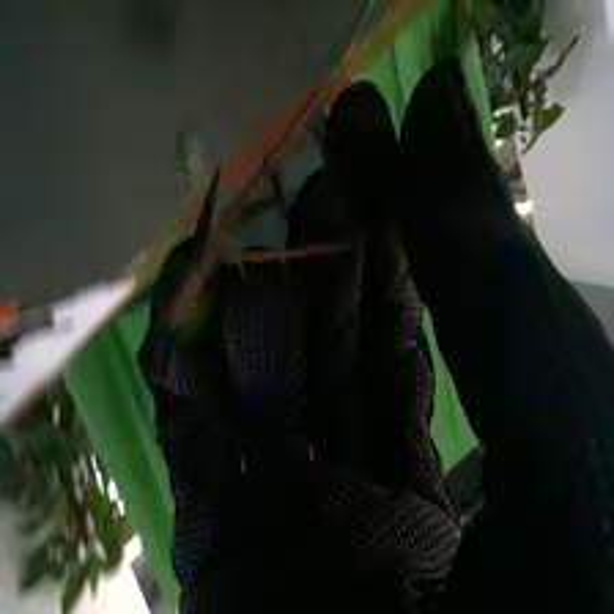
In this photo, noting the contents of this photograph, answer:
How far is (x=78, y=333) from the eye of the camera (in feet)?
1.135

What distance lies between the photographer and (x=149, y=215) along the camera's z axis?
0.247 m

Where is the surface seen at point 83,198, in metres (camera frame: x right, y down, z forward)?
(-0.120, -0.032, 0.162)

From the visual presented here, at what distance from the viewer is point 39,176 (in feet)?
0.422

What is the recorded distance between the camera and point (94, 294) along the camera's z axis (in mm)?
289

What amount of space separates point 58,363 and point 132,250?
0.185m

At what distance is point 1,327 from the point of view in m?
0.204

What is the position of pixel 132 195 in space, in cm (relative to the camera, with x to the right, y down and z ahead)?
(-11.6, -4.0, 20.1)

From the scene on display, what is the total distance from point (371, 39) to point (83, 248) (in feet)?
0.918

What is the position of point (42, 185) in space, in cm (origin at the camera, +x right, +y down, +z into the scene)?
(-11.6, -2.9, 13.3)

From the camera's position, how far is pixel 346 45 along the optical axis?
11.56 inches

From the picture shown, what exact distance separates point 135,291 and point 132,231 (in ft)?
0.638

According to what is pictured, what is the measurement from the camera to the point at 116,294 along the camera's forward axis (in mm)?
345

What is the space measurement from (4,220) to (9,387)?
0.253m

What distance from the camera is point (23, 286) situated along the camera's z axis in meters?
0.184

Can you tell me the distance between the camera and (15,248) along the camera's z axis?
0.153 metres
